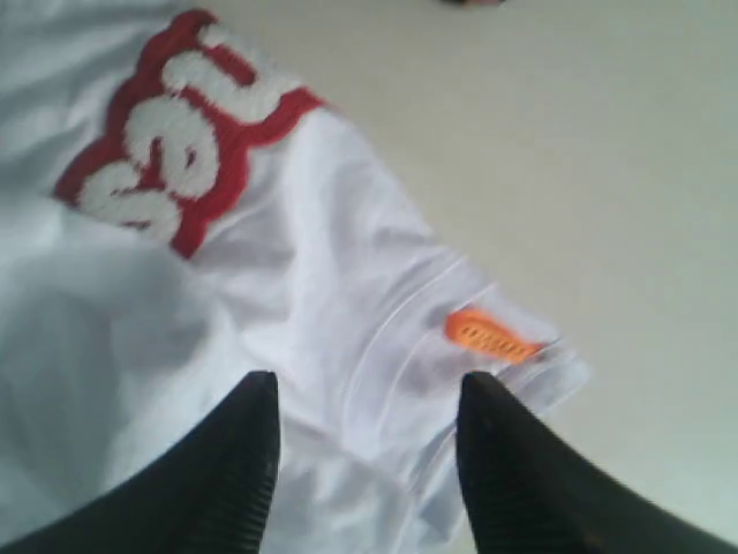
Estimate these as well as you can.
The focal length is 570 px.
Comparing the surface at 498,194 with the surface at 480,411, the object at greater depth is the surface at 498,194.
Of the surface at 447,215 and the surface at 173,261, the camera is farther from the surface at 447,215.
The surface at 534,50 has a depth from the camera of 31.8 centimeters.
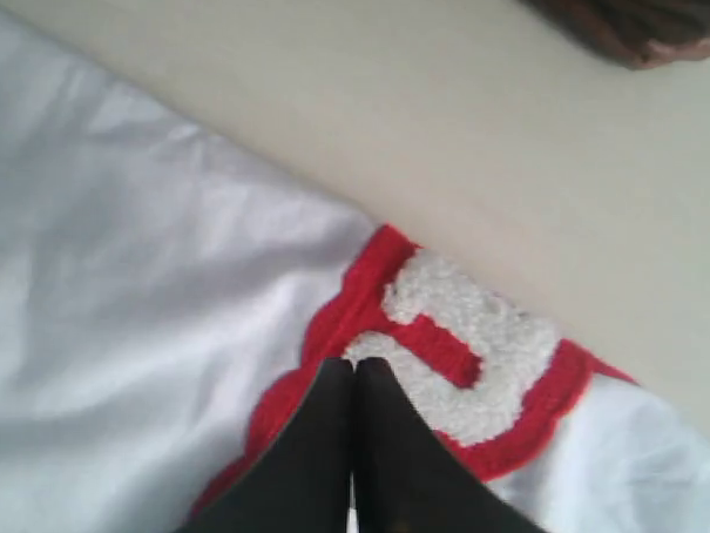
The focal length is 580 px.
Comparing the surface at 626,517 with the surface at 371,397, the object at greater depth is the surface at 626,517.
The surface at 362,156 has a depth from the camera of 18.0 centimeters.
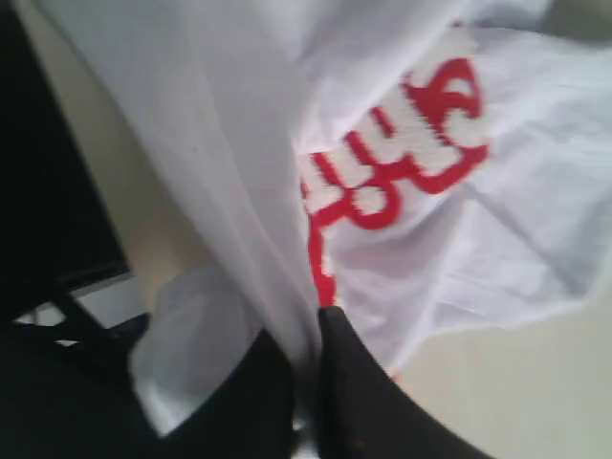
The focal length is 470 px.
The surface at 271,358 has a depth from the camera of 9.0 centimeters.
